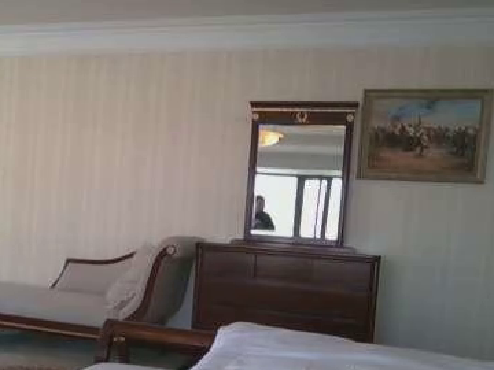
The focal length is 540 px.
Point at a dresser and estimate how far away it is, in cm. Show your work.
Pixel: (317, 289)
Endpoints: (195, 283), (376, 296)
Apparent size = √((376 − 195)² + (296 − 283)²) = 181 px
Real size ≈ 113.0 cm
Depth = focal length × real size / apparent size = 540 × 113.0 / 181 = 337.1 cm
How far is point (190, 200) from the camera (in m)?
4.056
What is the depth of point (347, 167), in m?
3.694
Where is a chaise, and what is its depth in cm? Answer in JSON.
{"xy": [137, 285], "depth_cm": 351.6}
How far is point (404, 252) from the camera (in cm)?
364.8
